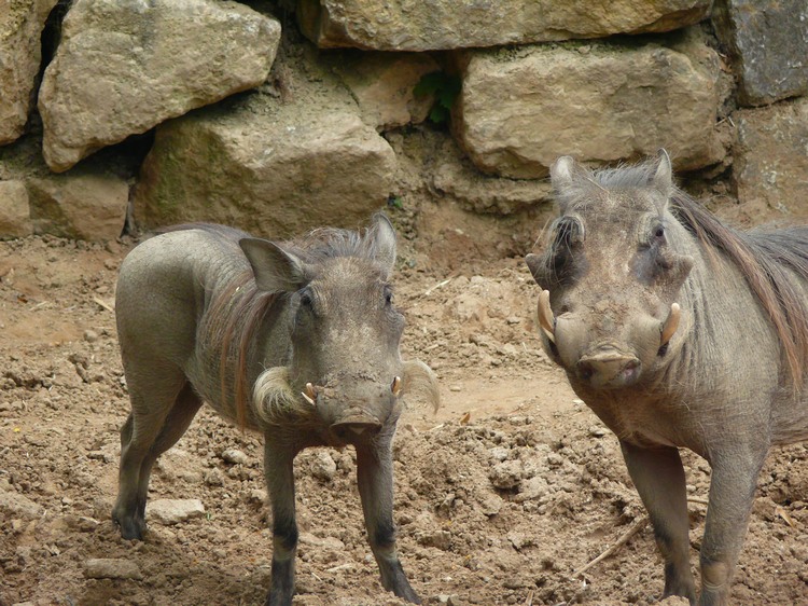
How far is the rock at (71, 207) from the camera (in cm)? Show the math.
Endpoints: (29, 205), (128, 205)
True span ≈ 20.1 cm
Apparent span = 128 − 29 = 99 px
Focal length ≈ 7230 px
Distance from the camera = focal length × true span / apparent span = 7230 × 20.1 / 99 = 1467.9 cm
